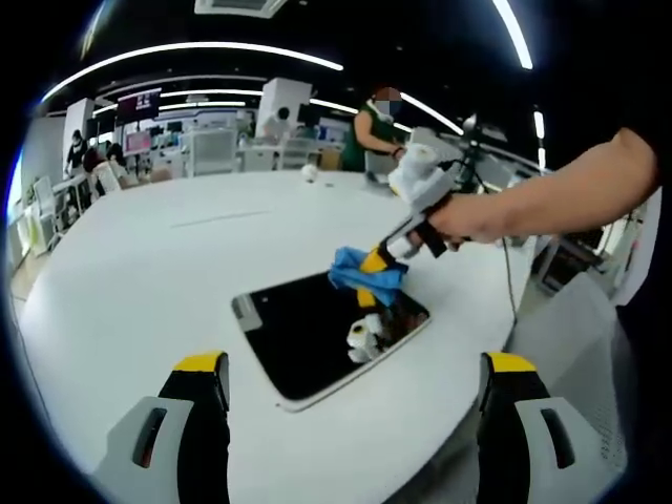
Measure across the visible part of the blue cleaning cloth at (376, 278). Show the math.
Actual span ≈ 10.6 cm
Edges: (334, 263), (400, 287)
Span in the image = √((400 - 334)² + (287 - 263)²) = 70 px
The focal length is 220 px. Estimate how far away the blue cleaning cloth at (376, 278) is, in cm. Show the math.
Depth = focal length · actual span / span in the image = 220 · 10.6 / 70 = 33.3 cm
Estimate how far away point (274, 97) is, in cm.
434.9
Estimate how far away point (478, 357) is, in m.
0.235
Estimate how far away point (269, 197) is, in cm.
64.6
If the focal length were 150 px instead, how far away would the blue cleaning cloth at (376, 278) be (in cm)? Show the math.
Depth = focal length · actual span / span in the image = 150 · 10.6 / 70 = 22.7 cm
